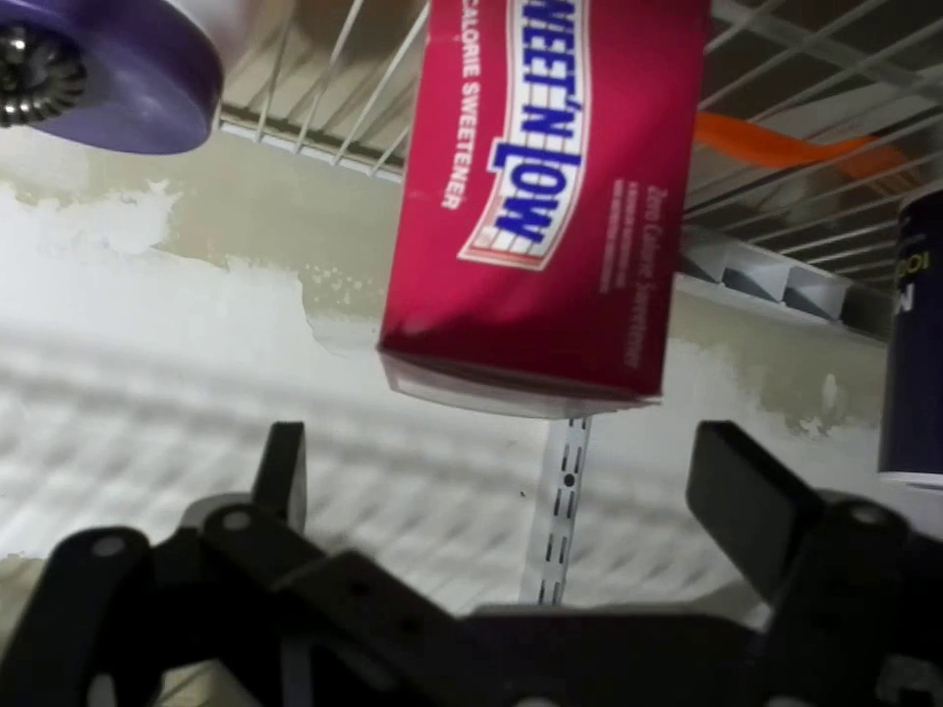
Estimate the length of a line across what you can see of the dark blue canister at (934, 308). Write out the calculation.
Actual span ≈ 13.8 cm
Opposite edges: (934, 184), (934, 489)
Span in pixels = 489 − 184 = 305 px
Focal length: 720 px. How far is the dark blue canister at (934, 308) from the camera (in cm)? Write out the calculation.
Distance = focal length × actual span / span in pixels = 720 × 13.8 / 305 = 32.6 cm
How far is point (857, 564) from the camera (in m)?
0.096
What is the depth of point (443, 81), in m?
0.170
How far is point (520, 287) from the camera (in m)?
0.161
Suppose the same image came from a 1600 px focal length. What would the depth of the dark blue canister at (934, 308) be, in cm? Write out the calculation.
Distance = focal length × actual span / span in pixels = 1600 × 13.8 / 305 = 72.4 cm
